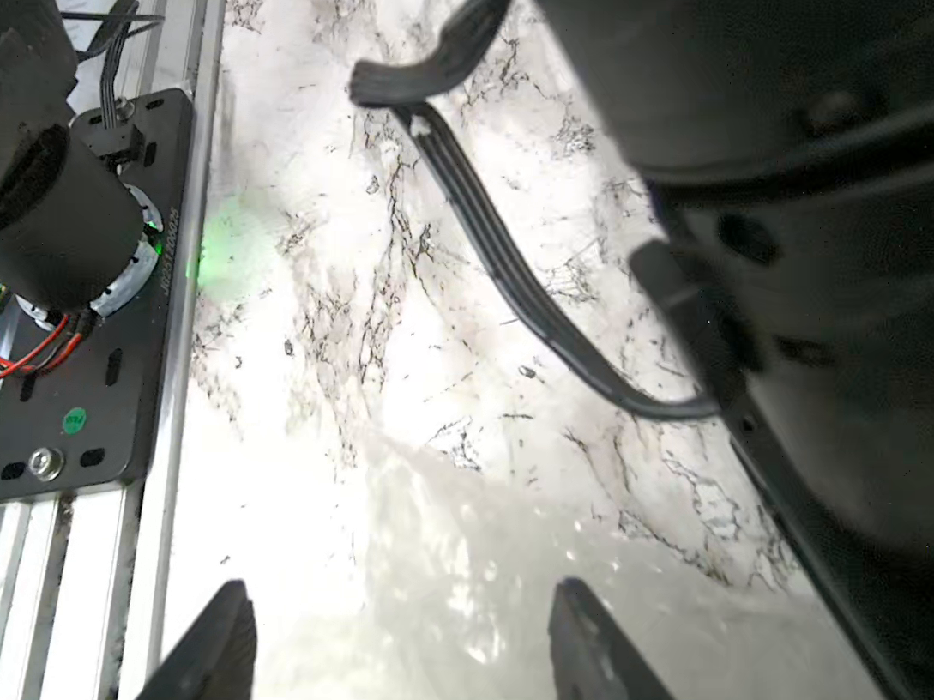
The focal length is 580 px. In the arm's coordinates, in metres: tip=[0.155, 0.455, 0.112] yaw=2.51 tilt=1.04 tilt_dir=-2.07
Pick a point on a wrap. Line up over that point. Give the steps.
Wrap: pixel (455, 648)
Where the gripper would land: (473, 651)
Error right in the picture ~ -0.006 m
Error up in the picture ~ 0.001 m
Picture right, in the arm's axes = (cos(yaw), sin(yaw)) = (cos(2.51), sin(2.51)) = (-0.807, 0.590)
Picture up, in the arm's axes = (-sin(yaw), cos(yaw)) = (-0.590, -0.807)
Move = error right * picture right + error up * picture up = -0.006 * (-0.807, 0.590) + 0.001 * (-0.590, -0.807) = (0.004, -0.004) m
New position = tip + move = (0.155, 0.455) + (0.004, -0.004) = (0.159, 0.451) m
Distance to move = sqrt(0.004**2 + (-0.004)**2) = 0.006 m
Lined up before moving (within 0.02 m)? 0.006 < 0.02, so yes
